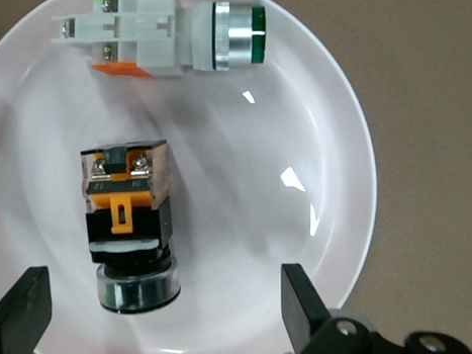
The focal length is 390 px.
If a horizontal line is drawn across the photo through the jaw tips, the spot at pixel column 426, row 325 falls below it.
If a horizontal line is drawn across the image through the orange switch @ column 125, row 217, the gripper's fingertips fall below it.
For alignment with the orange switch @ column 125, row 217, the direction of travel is left.
